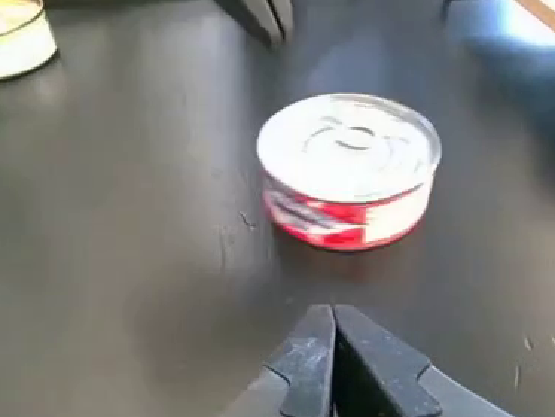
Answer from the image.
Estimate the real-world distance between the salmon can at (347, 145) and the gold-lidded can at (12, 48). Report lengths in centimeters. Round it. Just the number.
26
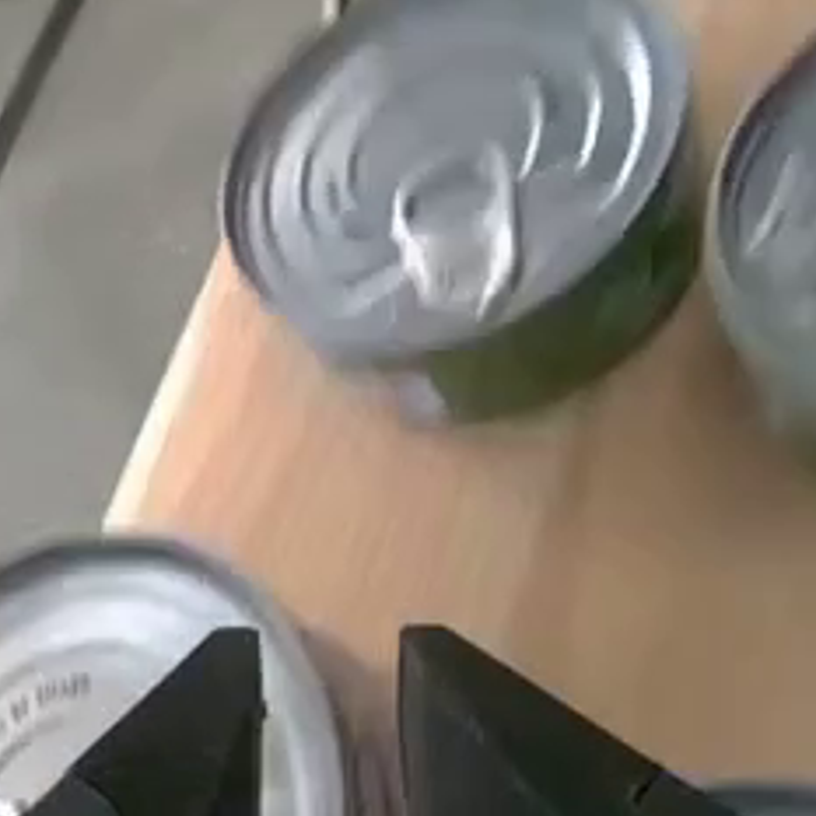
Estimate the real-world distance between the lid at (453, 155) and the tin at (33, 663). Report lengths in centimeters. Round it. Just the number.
11
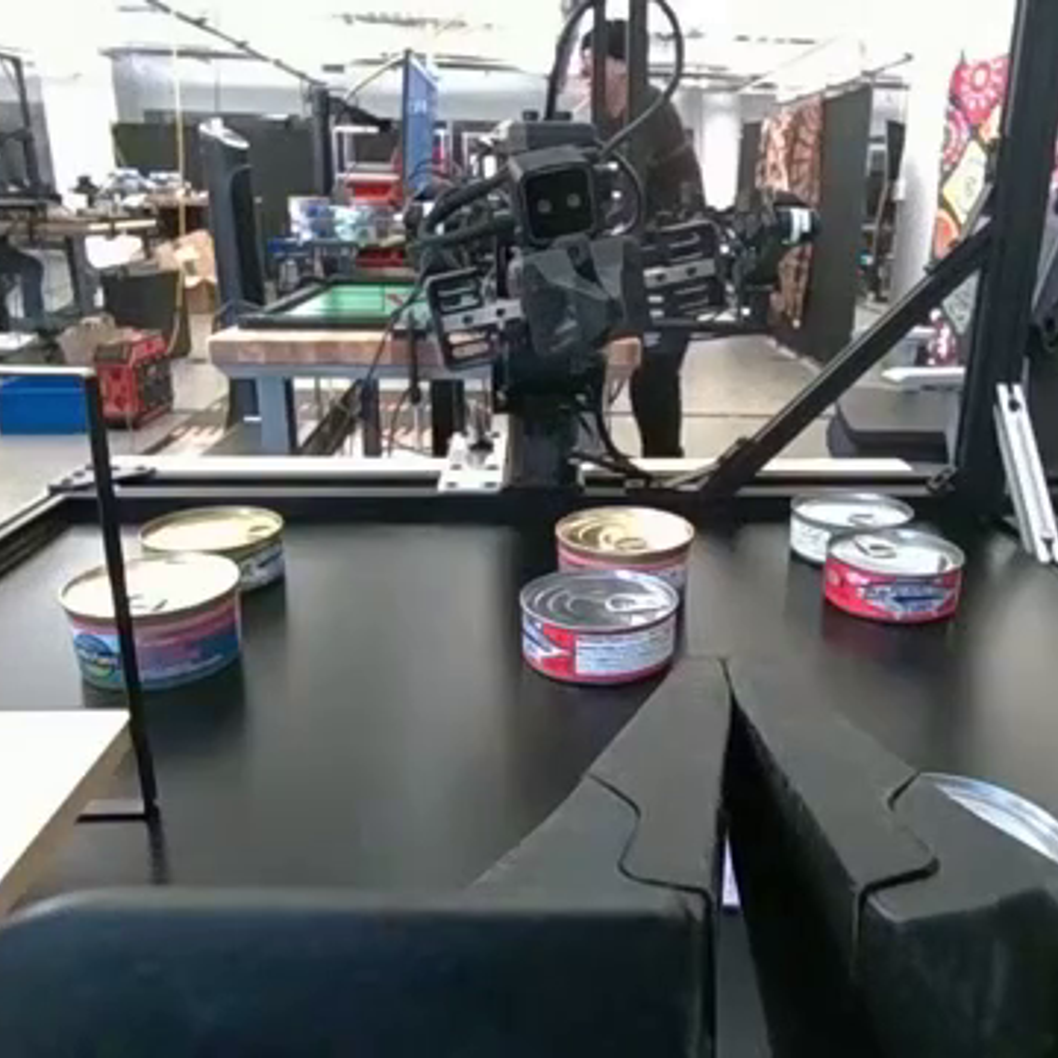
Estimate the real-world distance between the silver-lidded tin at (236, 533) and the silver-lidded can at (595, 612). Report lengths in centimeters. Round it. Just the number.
25
